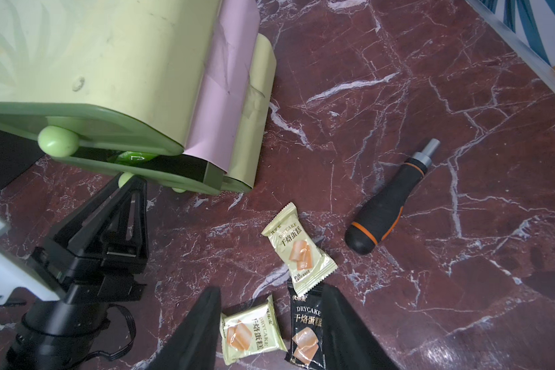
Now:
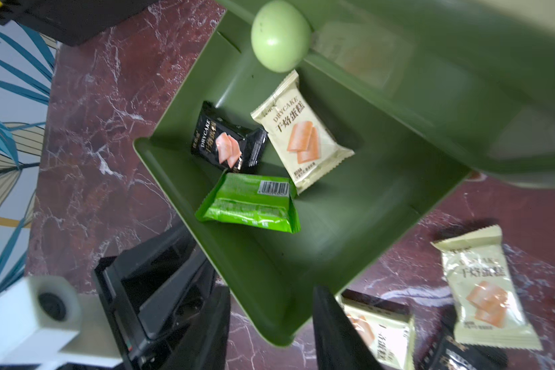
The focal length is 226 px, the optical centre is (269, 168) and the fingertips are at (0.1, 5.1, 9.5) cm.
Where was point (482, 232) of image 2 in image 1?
[284, 210]
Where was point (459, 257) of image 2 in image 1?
[277, 234]
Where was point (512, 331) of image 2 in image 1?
[319, 265]
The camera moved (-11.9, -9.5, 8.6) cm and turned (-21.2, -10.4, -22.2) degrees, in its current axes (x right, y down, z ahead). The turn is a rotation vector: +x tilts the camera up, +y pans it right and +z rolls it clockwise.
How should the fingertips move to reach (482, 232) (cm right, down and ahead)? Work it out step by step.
In image 1: (284, 210)
Lens distortion: small
Without the rotation = (284, 210) rotated by (21.2, 10.4, 22.2) degrees = (324, 138)
Shift in x = 324 - 482 = -158 px
Pixels from centre = 324 - 269 = 55 px
Depth = (focal length × move right - pixels from centre × move ahead) / shift = (226 × (-11.9) - 55 × 8.6) / (-158) = (-2689.4 - 473) / (-158) = -3162.4 / (-158) = 20.0 cm
Right of the camera ≈ 18.9 cm
Down from the camera ≈ 5.2 cm
Offset = (right, down, depth) - fingertips = (18.9, 5.2, 20.0) - (0.1, 5.1, 9.5) = (18.8, 0.1, 10.5) cm
Between the fingers? no
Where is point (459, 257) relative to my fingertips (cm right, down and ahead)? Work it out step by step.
In image 1: (277, 234)
Lens distortion: small
Without the rotation = (277, 234) rotated by (21.2, 10.4, 22.2) degrees = (308, 157)
Shift in x = 308 - 459 = -151 px
Pixels from centre = 308 - 269 = 39 px
Depth = (focal length × move right - pixels from centre × move ahead) / shift = (226 × (-11.9) - 39 × 8.6) / (-151) = (-2689.4 - 335.4) / (-151) = -3024.8 / (-151) = 20.0 cm
Right of the camera ≈ 16.9 cm
Down from the camera ≈ 7.4 cm
Offset = (right, down, depth) - fingertips = (16.9, 7.4, 20.0) - (0.1, 5.1, 9.5) = (16.8, 2.3, 10.5) cm
Between the fingers? no
